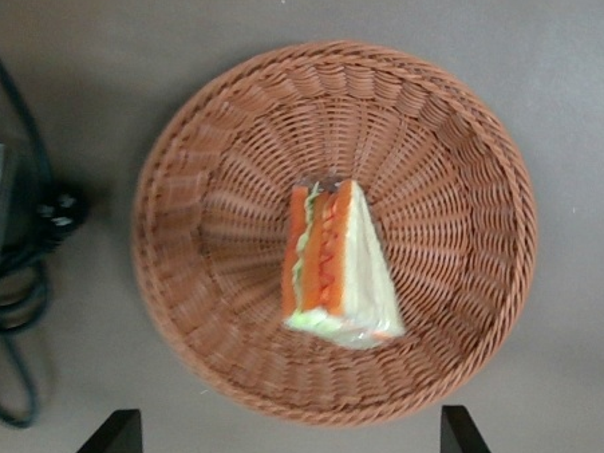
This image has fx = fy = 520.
The basket less wide than 20 cm?
A: Yes
B: No
Answer:
B
The sandwich at (x=335, y=267) from the basket at (x=469, y=217), distance?
A: 4.1 cm
B: 27.0 cm
C: 7.6 cm
D: 14.4 cm
Answer:
D
i need the depth for the sandwich
A: 22.6 cm
B: 32.3 cm
Answer:
B
